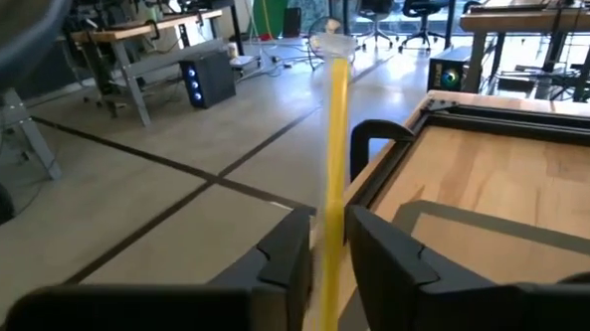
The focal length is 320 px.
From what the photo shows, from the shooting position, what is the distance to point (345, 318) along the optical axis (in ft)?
0.938

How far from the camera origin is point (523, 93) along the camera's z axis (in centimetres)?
225.2

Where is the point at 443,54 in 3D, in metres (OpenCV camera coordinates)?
(1.055, -0.793, 2.261)

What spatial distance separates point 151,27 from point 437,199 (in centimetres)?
307.1

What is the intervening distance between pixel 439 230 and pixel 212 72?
335.9 centimetres

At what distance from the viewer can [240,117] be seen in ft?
10.159

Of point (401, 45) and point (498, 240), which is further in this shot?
point (401, 45)

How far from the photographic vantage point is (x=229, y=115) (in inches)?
125.26

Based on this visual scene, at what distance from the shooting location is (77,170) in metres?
2.552

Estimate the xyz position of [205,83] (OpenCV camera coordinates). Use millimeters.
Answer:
(-924, -841, 3342)

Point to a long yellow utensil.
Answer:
(331, 154)

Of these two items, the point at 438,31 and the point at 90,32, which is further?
the point at 438,31

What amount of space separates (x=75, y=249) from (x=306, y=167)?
4.600 ft

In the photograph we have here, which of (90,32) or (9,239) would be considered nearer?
(9,239)

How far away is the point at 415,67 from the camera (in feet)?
12.087

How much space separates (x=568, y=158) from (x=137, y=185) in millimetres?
2330

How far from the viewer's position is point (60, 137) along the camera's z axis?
3200 mm

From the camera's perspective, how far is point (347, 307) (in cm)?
29.5
